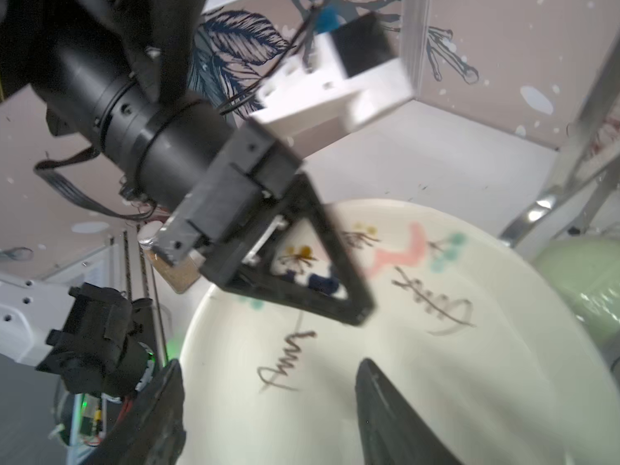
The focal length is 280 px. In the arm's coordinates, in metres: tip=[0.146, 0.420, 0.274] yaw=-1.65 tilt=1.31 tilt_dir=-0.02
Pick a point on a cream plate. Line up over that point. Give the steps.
Cream plate: pixel (476, 342)
Spot straight below the gripper: (297, 430)
Gap right in the image ≈ 0.095 m
Gap up in the image ≈ 0.027 m
Image right, in the arm's axes = (cos(yaw), sin(yaw)) = (cos(-1.65), sin(-1.65)) = (-0.079, -0.997)
Image up, in the arm's axes = (-sin(yaw), cos(yaw)) = (0.997, -0.079)
Move = gap right × image right + gap up × image up = 0.095 × (-0.079, -0.997) + 0.027 × (0.997, -0.079) = (0.019, -0.097) m
New position = tip + move = (0.146, 0.420) + (0.019, -0.097) = (0.165, 0.323) m
Distance to move = √(0.019² + (-0.097)²) = 0.099 m
Lined up before the move (within 0.02 m)? 0.099 ≥ 0.02, so no
